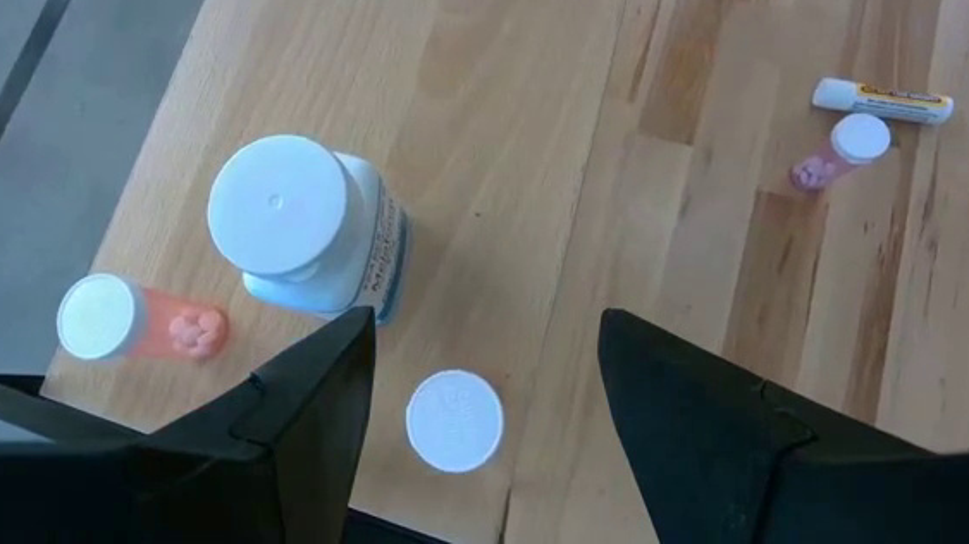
Q: Measuring distance in pixels from the image's bottom edge, which of the white jar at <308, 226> or the white cap at <453, 408> is closer? Return JSON.
A: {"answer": "the white cap"}
Q: The pink vial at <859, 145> gets reached by a sideways scan starting at the image centre if the scan goes which way, left or right? Return JSON.
A: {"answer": "right"}
Q: Which of the two gets the larger horizontal pixel coordinate, the pink vial or the white jar? Return JSON.
A: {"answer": "the pink vial"}
Q: If you cropped rows off the bottom of the photo one at a time, which of the white cap at <453, 408> or the pink vial would disappear first? Return JSON.
A: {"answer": "the white cap"}
Q: Want the white jar closer to the image centre? Push it from which side, left or right? Return JSON.
A: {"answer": "left"}
Q: Suppose a cable pulls the pink vial and the white cap at <453, 408> toward the lens at the same speed. Does the white cap at <453, 408> arrive first? Return JSON.
A: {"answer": "yes"}
